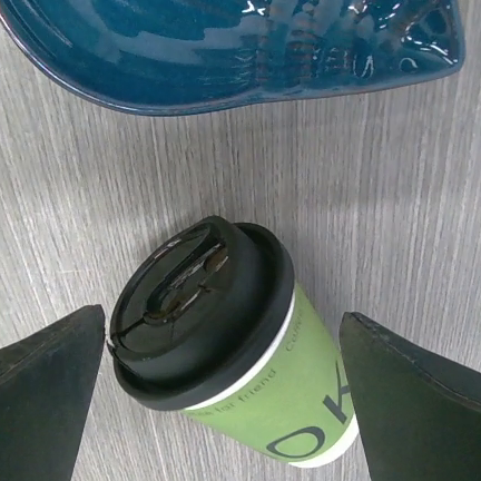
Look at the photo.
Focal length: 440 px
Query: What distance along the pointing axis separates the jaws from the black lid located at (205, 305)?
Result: About 0.6 centimeters along the axis.
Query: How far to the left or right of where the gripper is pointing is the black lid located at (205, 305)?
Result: 0.5 centimeters to the left to line up with the black lid located at (205, 305).
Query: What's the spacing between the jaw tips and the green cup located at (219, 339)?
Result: Looks like 0.7 centimeters.
